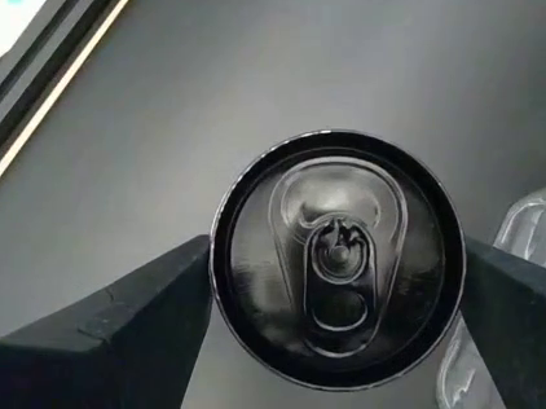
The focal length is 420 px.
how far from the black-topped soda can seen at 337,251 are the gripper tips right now My estimate: 1.9 cm.
